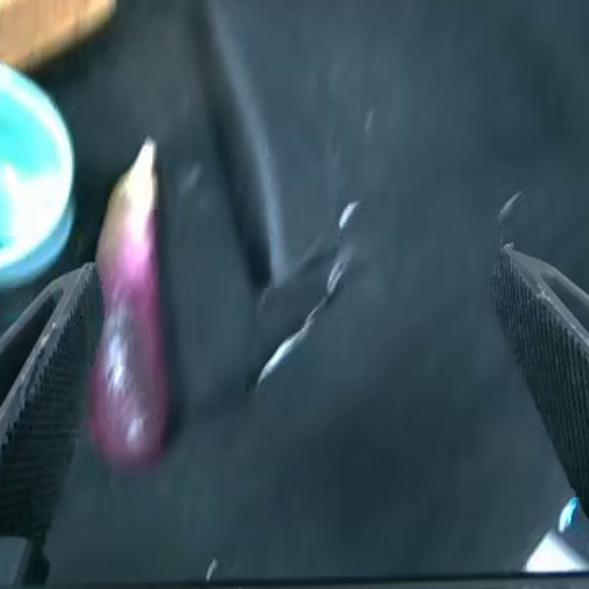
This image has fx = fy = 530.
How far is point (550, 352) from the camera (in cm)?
9.7
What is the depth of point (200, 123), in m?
0.33
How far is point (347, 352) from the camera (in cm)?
34.4
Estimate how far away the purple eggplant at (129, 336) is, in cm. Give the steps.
True span ≈ 15.9 cm
Endpoints: (129, 170), (129, 465)
Span in pixels = 465 - 170 = 295 px
Depth = focal length · true span / span in pixels = 530 · 15.9 / 295 = 28.6 cm
